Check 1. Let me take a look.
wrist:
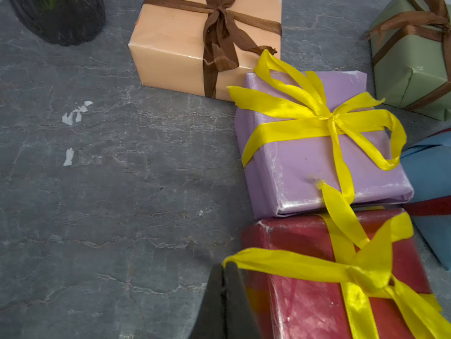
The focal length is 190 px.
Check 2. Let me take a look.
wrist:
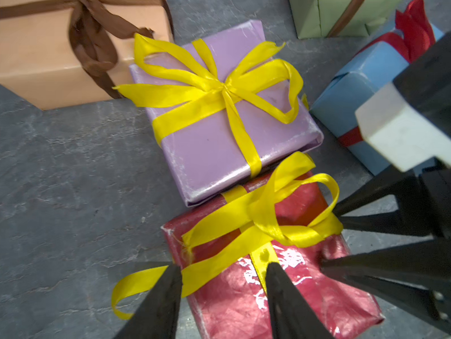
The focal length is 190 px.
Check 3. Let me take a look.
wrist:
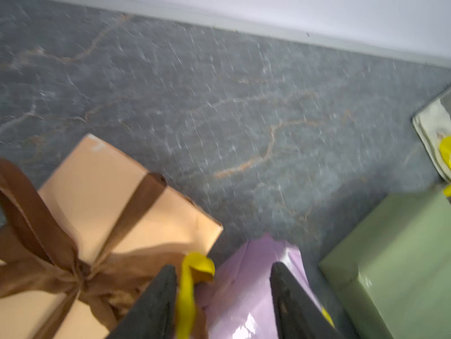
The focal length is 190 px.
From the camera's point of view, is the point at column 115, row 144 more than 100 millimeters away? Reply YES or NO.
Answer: YES
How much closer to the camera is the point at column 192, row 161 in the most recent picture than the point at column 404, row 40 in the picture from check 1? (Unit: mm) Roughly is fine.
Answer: 57 millimeters
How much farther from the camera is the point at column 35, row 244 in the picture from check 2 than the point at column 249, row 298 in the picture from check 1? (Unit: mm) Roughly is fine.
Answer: 38 millimeters
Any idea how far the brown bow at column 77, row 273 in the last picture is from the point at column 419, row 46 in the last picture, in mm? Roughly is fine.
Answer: about 620 millimeters
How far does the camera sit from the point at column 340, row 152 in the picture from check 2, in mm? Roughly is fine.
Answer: about 264 millimeters
